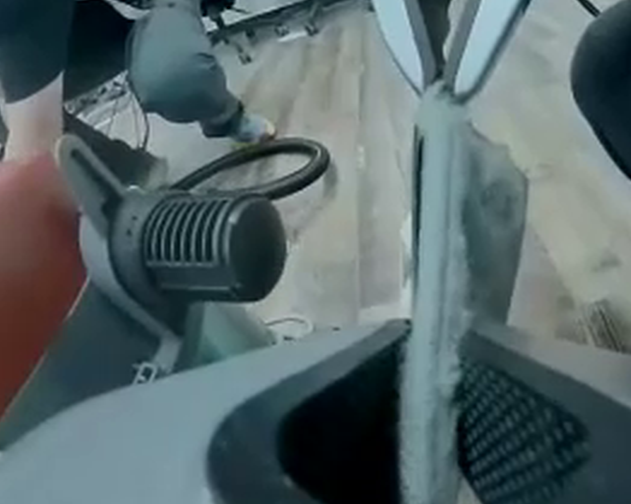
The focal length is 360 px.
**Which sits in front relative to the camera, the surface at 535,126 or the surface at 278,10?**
surface at 535,126

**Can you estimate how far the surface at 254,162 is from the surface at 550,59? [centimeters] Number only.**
92.3

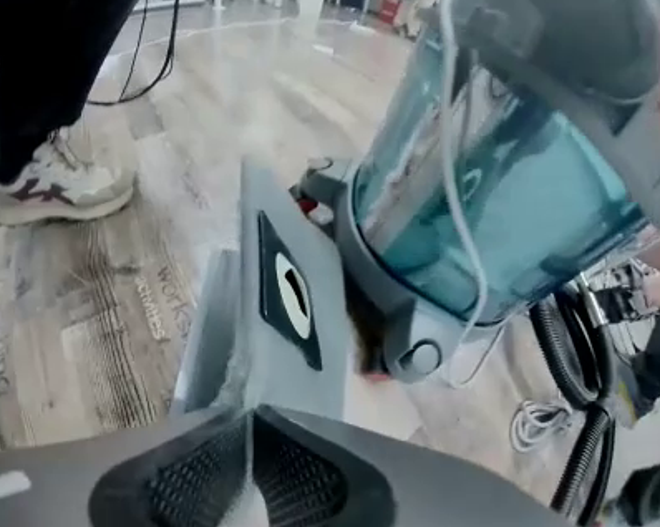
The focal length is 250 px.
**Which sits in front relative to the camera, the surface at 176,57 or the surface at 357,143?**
surface at 357,143

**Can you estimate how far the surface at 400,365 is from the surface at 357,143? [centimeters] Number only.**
54.9

